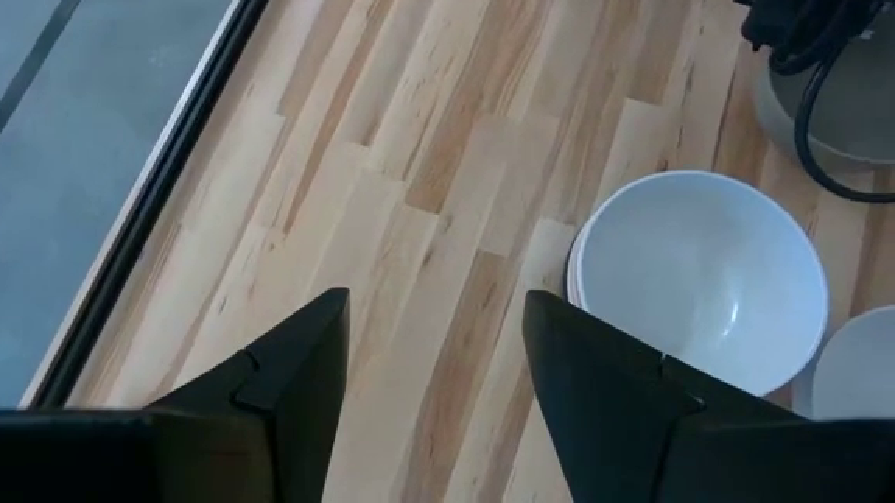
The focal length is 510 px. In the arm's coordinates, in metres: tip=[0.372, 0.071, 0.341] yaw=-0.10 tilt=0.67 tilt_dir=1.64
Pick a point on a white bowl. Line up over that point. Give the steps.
White bowl: pixel (701, 273)
Spot straight below the gripper: (468, 372)
Offset right in the picture ~ 0.183 m
Offset up in the picture ~ 0.069 m
Picture right, in the arm's axes = (cos(yaw), sin(yaw)) = (cos(-0.10), sin(-0.10)) = (0.995, -0.100)
Picture up, in the arm's axes = (-sin(yaw), cos(yaw)) = (0.100, 0.995)
Move = offset right * picture right + offset up * picture up = 0.183 * (0.995, -0.100) + 0.069 * (0.100, 0.995) = (0.189, 0.050) m
Goal = tip + move = (0.372, 0.071) + (0.189, 0.050) = (0.561, 0.121) m
Distance to move = sqrt(0.189**2 + 0.050**2) = 0.196 m
Lined up to begin with (within 0.02 m)? 0.196 >= 0.02, so no
